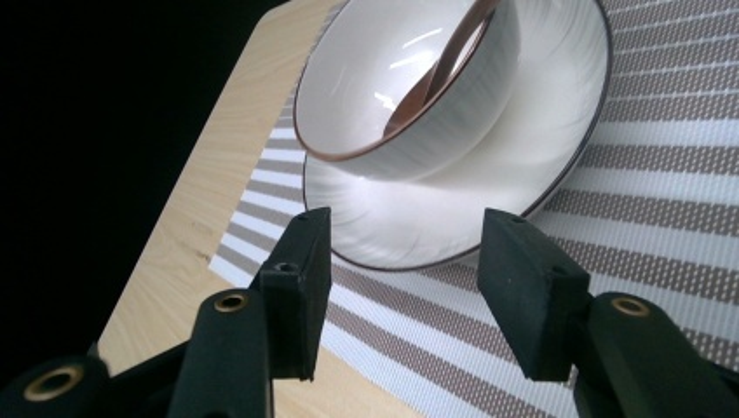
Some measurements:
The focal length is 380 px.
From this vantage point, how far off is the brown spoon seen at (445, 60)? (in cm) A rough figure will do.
15cm
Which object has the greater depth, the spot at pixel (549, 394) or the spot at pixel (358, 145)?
the spot at pixel (358, 145)
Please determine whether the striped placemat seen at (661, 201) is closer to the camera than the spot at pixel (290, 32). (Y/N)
Y
